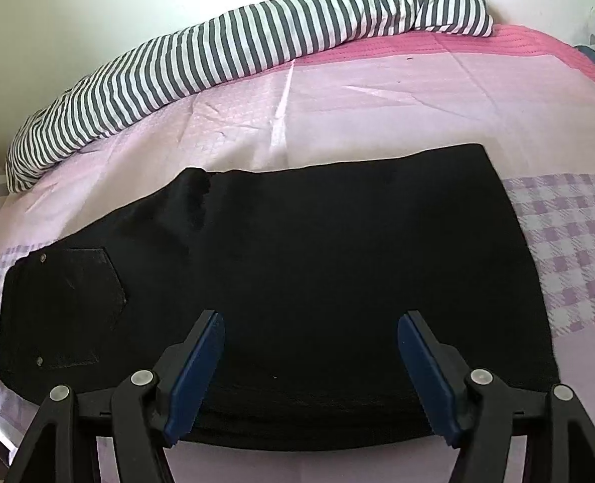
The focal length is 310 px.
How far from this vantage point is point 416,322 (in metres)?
0.098

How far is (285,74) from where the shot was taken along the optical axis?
38.6 cm

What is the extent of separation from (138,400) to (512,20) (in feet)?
2.590

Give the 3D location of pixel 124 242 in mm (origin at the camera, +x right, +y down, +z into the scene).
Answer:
(-158, 1, 252)

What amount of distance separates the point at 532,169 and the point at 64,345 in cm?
47.1

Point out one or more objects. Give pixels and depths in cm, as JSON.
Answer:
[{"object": "back pocket", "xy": [82, 296], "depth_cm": 24.6}, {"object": "striped black-and-white blanket", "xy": [237, 45], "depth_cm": 36.7}]

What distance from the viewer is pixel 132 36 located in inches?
17.78

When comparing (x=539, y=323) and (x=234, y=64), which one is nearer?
(x=539, y=323)

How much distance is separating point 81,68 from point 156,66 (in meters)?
0.316

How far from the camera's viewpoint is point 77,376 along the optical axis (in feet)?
0.684

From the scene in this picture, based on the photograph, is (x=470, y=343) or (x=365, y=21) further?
(x=365, y=21)

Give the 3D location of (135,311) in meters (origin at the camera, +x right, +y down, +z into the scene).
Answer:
(-0.138, 0.060, 0.233)

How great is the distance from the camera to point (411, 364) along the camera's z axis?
3.69 inches

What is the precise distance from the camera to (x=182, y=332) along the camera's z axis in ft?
0.702

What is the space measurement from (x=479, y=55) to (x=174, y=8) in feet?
1.734

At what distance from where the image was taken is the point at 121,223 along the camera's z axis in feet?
0.853

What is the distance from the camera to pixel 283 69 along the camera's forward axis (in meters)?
0.397

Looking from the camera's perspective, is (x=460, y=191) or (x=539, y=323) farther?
(x=460, y=191)
